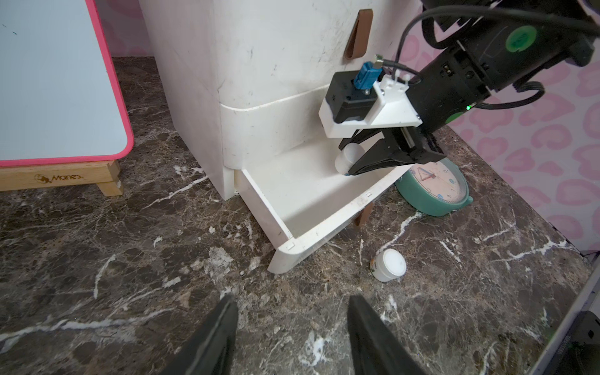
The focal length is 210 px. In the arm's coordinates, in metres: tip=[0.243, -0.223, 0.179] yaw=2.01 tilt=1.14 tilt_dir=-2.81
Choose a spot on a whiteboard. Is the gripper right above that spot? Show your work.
Whiteboard: at (63, 112)
Going straight down, the gripper lands at: (258, 336)
Offset right in the image ≈ -0.214 m
Offset up in the image ≈ 0.161 m
Image right, in the arm's axes = (cos(yaw), sin(yaw)) = (cos(2.01), sin(2.01)) = (-0.425, 0.905)
Image up, in the arm's axes = (-sin(yaw), cos(yaw)) = (-0.905, -0.425)
Move = offset right × image right + offset up × image up = -0.214 × (-0.425, 0.905) + 0.161 × (-0.905, -0.425) = (-0.055, -0.262) m
Goal = tip + move = (0.243, -0.223) + (-0.055, -0.262) = (0.188, -0.485) m
Distance to move = √((-0.055)² + (-0.262)²) = 0.268 m
Lined up (within 0.02 m)? 0.268 ≥ 0.02, so no
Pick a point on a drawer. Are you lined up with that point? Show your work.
Drawer: at (303, 201)
Going straight down, the gripper lands at: (258, 336)
Offset right in the image ≈ 0.050 m
Offset up in the image ≈ 0.159 m
Image right, in the arm's axes = (cos(yaw), sin(yaw)) = (cos(2.01), sin(2.01)) = (-0.425, 0.905)
Image up, in the arm's axes = (-sin(yaw), cos(yaw)) = (-0.905, -0.425)
Move = offset right × image right + offset up × image up = 0.050 × (-0.425, 0.905) + 0.159 × (-0.905, -0.425) = (-0.165, -0.022) m
Goal = tip + move = (0.243, -0.223) + (-0.165, -0.022) = (0.078, -0.245) m
Distance to move = √((-0.165)² + (-0.022)²) = 0.166 m
Lined up (within 0.02 m)? 0.166 ≥ 0.02, so no
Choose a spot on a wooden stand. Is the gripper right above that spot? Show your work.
Wooden stand: at (97, 172)
Going straight down, the gripper lands at: (258, 336)
Offset right in the image ≈ -0.188 m
Offset up in the image ≈ 0.129 m
Image right, in the arm's axes = (cos(yaw), sin(yaw)) = (cos(2.01), sin(2.01)) = (-0.425, 0.905)
Image up, in the arm's axes = (-sin(yaw), cos(yaw)) = (-0.905, -0.425)
Move = offset right × image right + offset up × image up = -0.188 × (-0.425, 0.905) + 0.129 × (-0.905, -0.425) = (-0.037, -0.225) m
Goal = tip + move = (0.243, -0.223) + (-0.037, -0.225) = (0.206, -0.448) m
Distance to move = √((-0.037)² + (-0.225)²) = 0.228 m
Lined up (within 0.02 m)? 0.228 ≥ 0.02, so no
